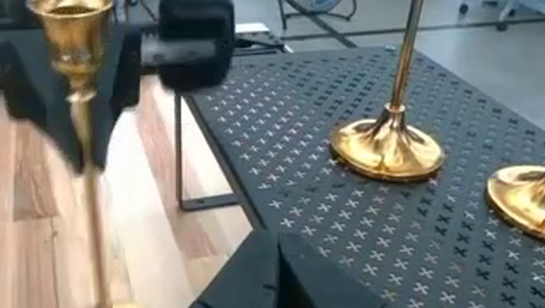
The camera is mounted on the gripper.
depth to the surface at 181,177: 50.8 cm
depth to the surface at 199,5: 30.4 cm
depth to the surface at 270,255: 9.3 cm
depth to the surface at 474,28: 355.9 cm
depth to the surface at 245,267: 8.7 cm
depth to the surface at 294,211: 28.1 cm
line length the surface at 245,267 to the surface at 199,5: 24.1 cm
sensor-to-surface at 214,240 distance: 46.2 cm
